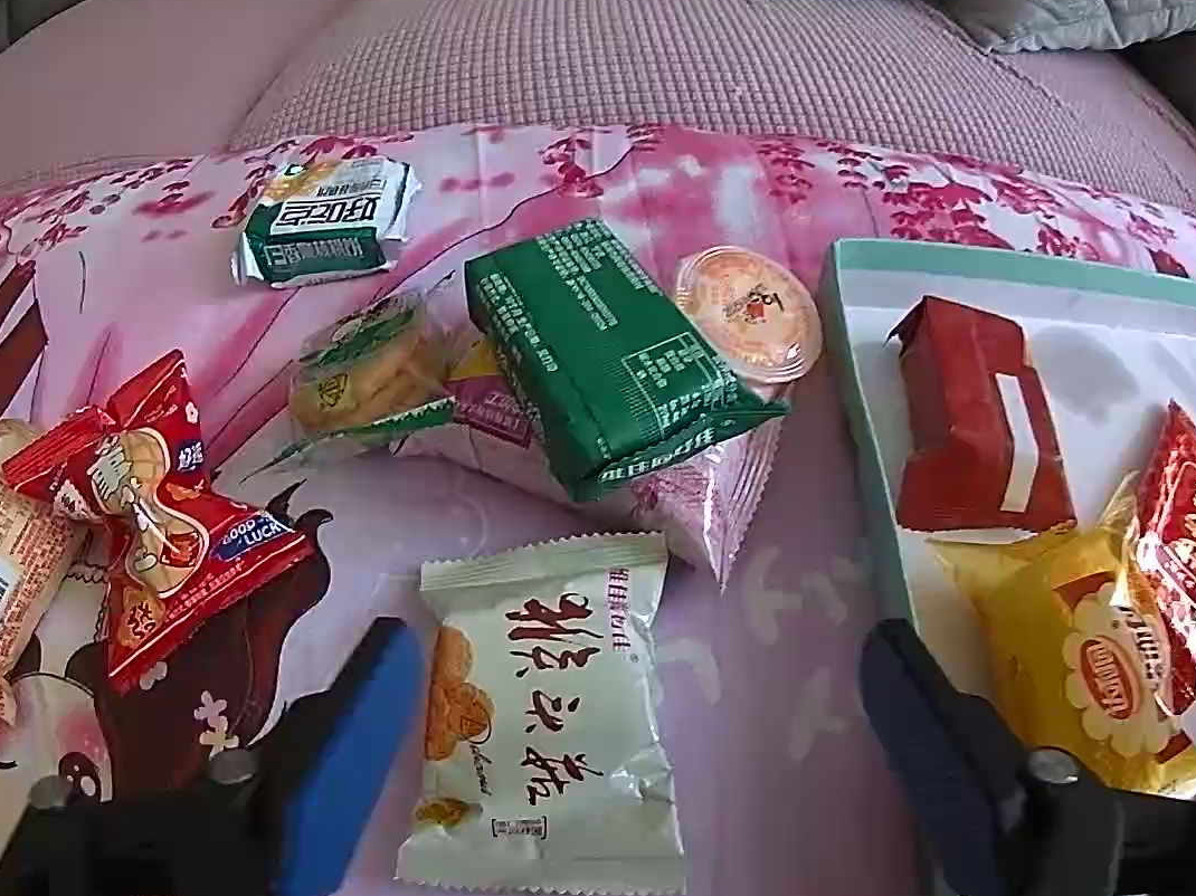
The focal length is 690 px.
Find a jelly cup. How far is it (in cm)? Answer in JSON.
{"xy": [744, 310], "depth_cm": 19.8}
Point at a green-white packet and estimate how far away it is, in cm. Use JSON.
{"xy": [328, 222], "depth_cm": 22.6}
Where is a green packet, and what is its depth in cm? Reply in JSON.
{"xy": [606, 349], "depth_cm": 15.8}
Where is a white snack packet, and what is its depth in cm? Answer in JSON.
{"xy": [546, 706], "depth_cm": 14.7}
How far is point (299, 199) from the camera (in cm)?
23.4
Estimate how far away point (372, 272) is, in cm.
24.7
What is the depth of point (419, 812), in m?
0.141
